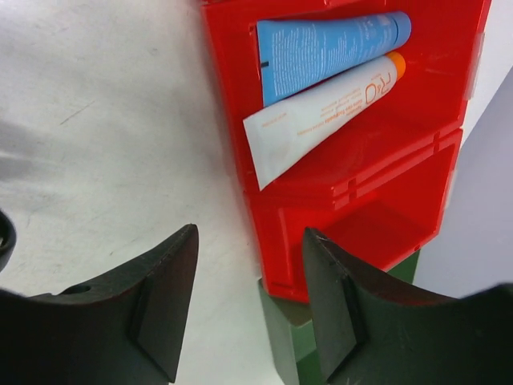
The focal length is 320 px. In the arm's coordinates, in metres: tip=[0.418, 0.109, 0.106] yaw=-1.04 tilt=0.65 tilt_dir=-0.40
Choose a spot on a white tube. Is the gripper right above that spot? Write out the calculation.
White tube: pixel (321, 117)
Spot straight below the gripper: (176, 159)
Offset right in the image ≈ 0.086 m
Offset up in the image ≈ 0.030 m
Image right, in the arm's axes = (cos(yaw), sin(yaw)) = (cos(-1.04), sin(-1.04)) = (0.506, -0.862)
Image up, in the arm's axes = (-sin(yaw), cos(yaw)) = (0.862, 0.506)
Move = offset right × image right + offset up × image up = 0.086 × (0.506, -0.862) + 0.030 × (0.862, 0.506) = (0.069, -0.059) m
New position = tip + move = (0.418, 0.109) + (0.069, -0.059) = (0.487, 0.050) m
Distance to move = √(0.069² + (-0.059)²) = 0.091 m
Lined up (within 0.02 m)? 0.091 ≥ 0.02, so no
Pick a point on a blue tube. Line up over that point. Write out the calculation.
Blue tube: pixel (329, 48)
Spot straight below the gripper: (176, 159)
Offset right in the image ≈ 0.092 m
Offset up in the image ≈ 0.072 m
Image right, in the arm's axes = (cos(yaw), sin(yaw)) = (cos(-1.04), sin(-1.04)) = (0.506, -0.862)
Image up, in the arm's axes = (-sin(yaw), cos(yaw)) = (0.862, 0.506)
Move = offset right × image right + offset up × image up = 0.092 × (0.506, -0.862) + 0.072 × (0.862, 0.506) = (0.109, -0.043) m
New position = tip + move = (0.418, 0.109) + (0.109, -0.043) = (0.527, 0.066) m
Distance to move = √(0.109² + (-0.043)²) = 0.117 m
Lined up before the move (within 0.02 m)? 0.117 ≥ 0.02, so no
